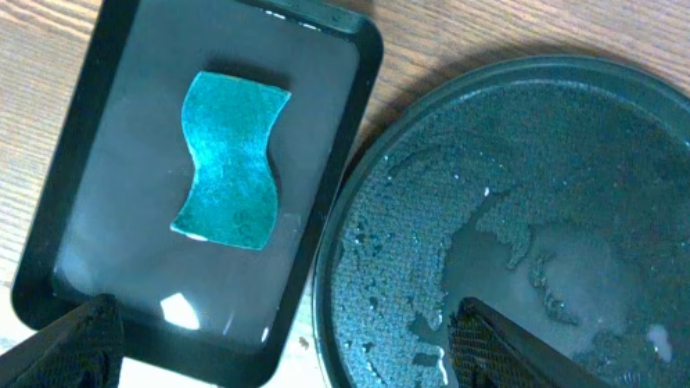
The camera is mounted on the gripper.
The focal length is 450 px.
> gripper to the green sponge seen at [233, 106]: go left or go right? Tell me briefly.
Should be left.
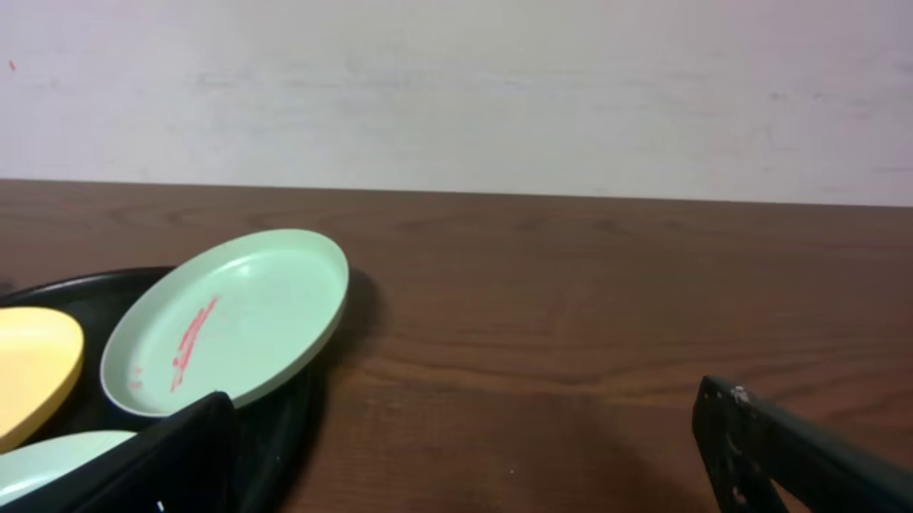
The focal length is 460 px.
> gripper to the pale turquoise plate seen at [230, 325]: go left or go right? Tell me briefly.
Should be left.
